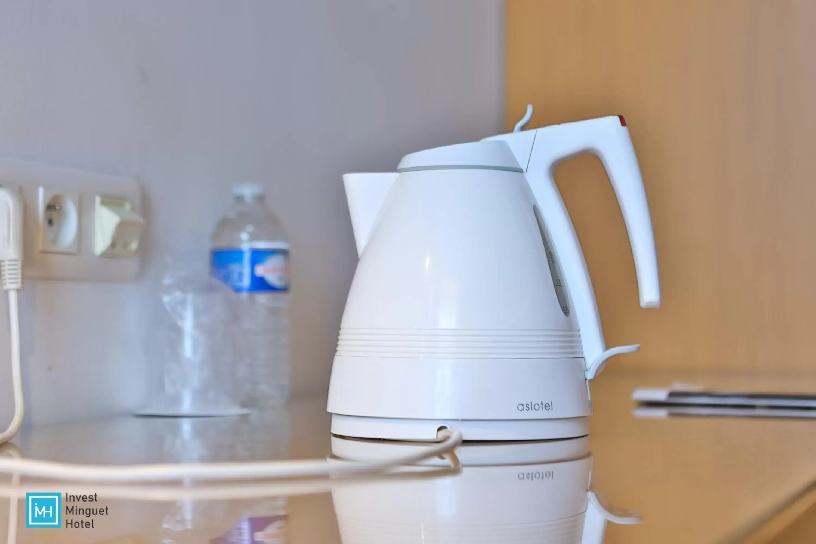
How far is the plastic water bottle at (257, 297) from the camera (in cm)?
144.1
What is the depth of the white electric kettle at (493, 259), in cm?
115.1
